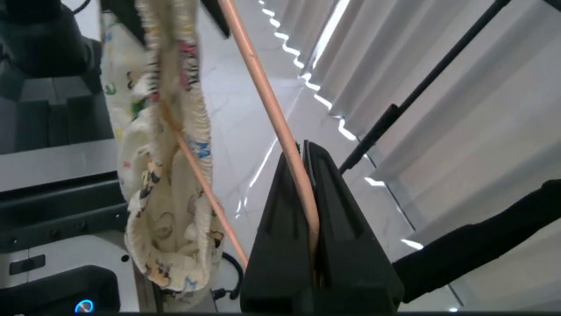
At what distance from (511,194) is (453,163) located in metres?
0.269

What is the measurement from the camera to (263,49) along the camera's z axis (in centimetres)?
215.0

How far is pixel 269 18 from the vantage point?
246.4 cm

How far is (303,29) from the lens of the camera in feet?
6.982

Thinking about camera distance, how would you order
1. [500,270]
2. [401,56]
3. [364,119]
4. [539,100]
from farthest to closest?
[364,119], [401,56], [500,270], [539,100]

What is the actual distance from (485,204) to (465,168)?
0.584ft

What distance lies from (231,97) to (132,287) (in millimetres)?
1530

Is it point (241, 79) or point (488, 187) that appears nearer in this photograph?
point (488, 187)

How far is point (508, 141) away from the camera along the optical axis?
3.665 feet

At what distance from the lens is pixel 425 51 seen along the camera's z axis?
138.8 centimetres

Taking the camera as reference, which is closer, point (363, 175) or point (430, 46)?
point (430, 46)

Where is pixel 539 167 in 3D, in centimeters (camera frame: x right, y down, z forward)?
(95.6, 3.3, 102.6)

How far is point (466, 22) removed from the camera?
46.87 inches

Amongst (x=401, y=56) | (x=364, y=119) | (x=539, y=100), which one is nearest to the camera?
(x=539, y=100)

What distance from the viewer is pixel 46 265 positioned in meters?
0.278

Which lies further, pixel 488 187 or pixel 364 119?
pixel 364 119

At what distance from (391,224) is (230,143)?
0.982m

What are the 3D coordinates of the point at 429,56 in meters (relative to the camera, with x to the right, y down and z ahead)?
(0.731, -0.497, 1.371)

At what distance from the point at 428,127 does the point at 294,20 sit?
1.362m

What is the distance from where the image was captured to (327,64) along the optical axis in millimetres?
1924

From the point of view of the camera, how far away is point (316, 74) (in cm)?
201.8

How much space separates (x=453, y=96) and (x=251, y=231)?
1097mm

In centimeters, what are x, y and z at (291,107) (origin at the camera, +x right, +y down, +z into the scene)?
(7.7, -33.2, 185.3)
